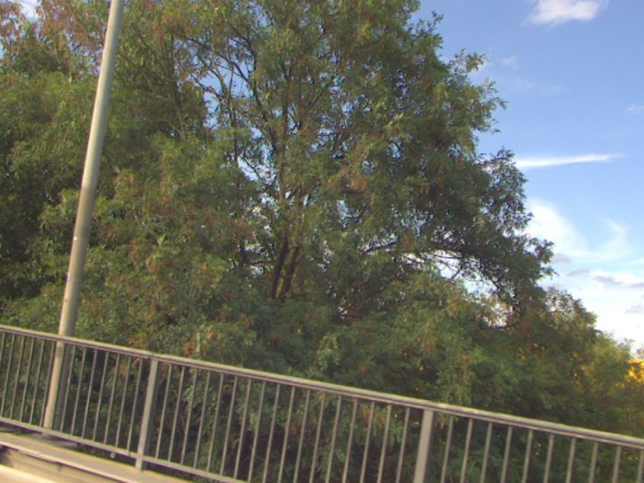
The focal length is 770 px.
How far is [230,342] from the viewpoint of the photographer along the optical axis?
7.20 meters

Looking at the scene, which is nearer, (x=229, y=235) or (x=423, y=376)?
(x=229, y=235)

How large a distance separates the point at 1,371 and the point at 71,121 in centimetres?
321

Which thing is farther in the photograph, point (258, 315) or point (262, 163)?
point (262, 163)

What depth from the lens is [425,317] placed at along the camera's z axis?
9880 millimetres

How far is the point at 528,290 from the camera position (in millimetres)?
13276

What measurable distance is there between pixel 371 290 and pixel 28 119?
544 centimetres

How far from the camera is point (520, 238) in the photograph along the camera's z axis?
540 inches

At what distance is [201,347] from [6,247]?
805 centimetres

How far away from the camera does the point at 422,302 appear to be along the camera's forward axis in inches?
448

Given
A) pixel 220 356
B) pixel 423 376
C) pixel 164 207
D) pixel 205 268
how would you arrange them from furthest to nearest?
pixel 423 376 > pixel 164 207 > pixel 205 268 > pixel 220 356

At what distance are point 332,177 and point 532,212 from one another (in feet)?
17.4

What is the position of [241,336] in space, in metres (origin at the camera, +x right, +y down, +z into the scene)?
(-0.76, 0.88, 7.29)

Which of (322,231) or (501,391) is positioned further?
(322,231)

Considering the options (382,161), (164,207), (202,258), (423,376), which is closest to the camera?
(202,258)

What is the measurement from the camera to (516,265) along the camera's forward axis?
510 inches

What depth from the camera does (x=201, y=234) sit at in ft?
26.7

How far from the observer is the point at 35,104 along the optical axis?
10.9 meters

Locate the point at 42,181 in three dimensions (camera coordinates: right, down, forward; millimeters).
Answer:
(-4962, -1010, 13805)

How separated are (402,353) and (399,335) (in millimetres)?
1069

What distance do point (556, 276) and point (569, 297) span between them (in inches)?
58.9

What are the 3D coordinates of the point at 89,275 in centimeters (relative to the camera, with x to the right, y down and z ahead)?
(-245, 35, 806)

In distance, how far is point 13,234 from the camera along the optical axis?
15.3 meters
